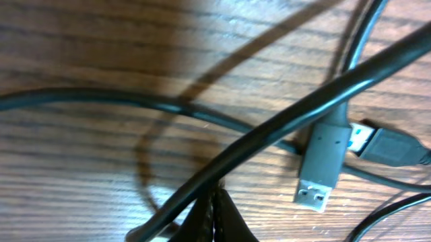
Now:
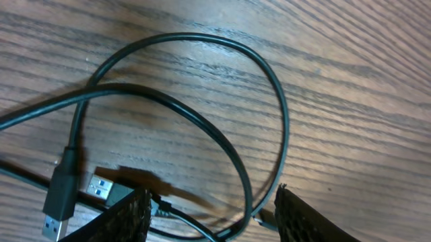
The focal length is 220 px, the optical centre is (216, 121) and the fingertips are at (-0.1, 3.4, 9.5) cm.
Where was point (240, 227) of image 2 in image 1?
out of view
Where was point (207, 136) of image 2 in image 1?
out of view
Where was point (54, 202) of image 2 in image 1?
[326, 164]
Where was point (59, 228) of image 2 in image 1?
[327, 195]
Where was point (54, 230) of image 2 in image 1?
[319, 198]
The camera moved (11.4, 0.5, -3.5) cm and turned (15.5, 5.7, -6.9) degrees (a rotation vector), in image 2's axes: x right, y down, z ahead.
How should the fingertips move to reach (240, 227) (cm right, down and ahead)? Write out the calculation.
Same point in image 1: out of view, so can't triangulate
Depth ≈ 15.3 cm
Right of the camera = (x - centre x) · depth / focal length = (240 - 216) · 15.3 / 220 = 1.7 cm
Down from the camera = (y - centre y) · depth / focal length = (227 - 121) · 15.3 / 220 = 7.4 cm
From the fingertips = (right, down, depth) - fingertips = (1.7, 7.4, 15.3) - (-0.1, 3.4, 9.5) = (1.8, 4.0, 5.8) cm
Between the fingers? no
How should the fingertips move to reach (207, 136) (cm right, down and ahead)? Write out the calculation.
Same point in image 1: out of view, so can't triangulate
Depth ≈ 13.4 cm
Right of the camera = (x - centre x) · depth / focal length = (207 - 216) · 13.4 / 220 = -0.5 cm
Down from the camera = (y - centre y) · depth / focal length = (136 - 121) · 13.4 / 220 = 0.9 cm
From the fingertips = (right, down, depth) - fingertips = (-0.5, 0.9, 13.4) - (-0.1, 3.4, 9.5) = (-0.4, -2.5, 3.9) cm
Between the fingers? no
